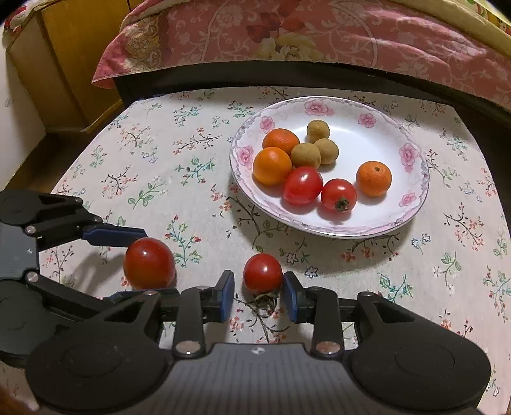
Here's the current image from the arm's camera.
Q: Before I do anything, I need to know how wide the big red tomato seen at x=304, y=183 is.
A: about 0.028 m
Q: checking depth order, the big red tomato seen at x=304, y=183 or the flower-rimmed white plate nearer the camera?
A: the big red tomato
